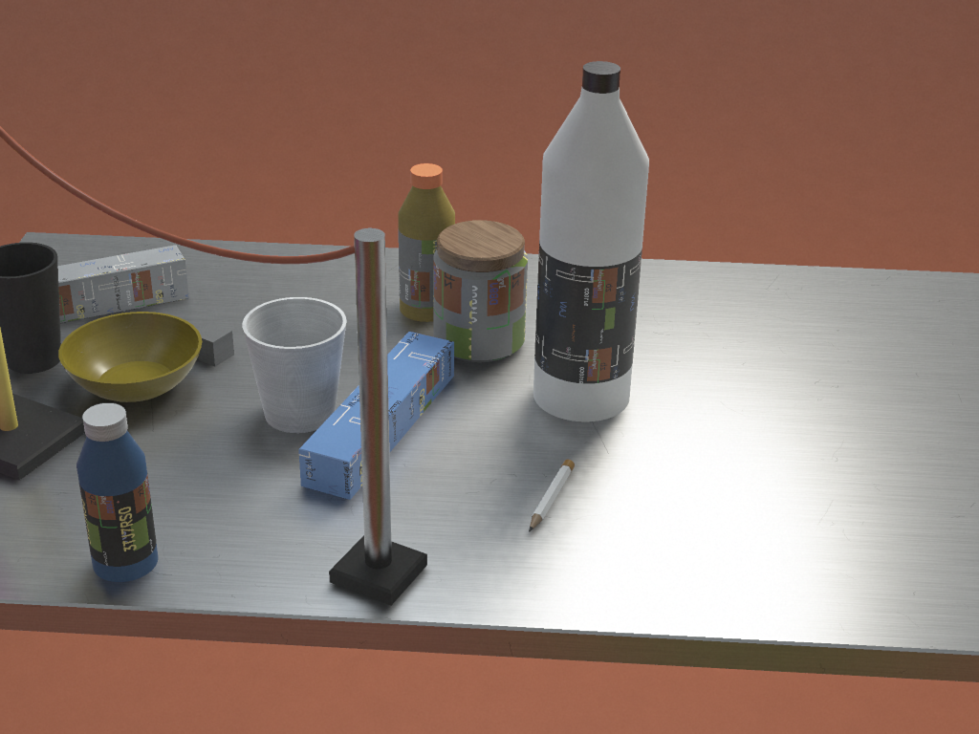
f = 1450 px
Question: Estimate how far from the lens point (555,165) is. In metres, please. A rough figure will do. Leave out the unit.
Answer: 1.2

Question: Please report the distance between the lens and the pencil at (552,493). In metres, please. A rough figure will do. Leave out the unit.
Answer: 1.2

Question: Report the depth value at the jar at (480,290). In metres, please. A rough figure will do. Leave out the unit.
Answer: 1.3

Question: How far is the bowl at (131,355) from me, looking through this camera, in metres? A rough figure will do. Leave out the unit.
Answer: 1.3

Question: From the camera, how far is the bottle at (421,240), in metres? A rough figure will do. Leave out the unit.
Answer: 1.4

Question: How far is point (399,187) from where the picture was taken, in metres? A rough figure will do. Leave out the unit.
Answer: 3.7

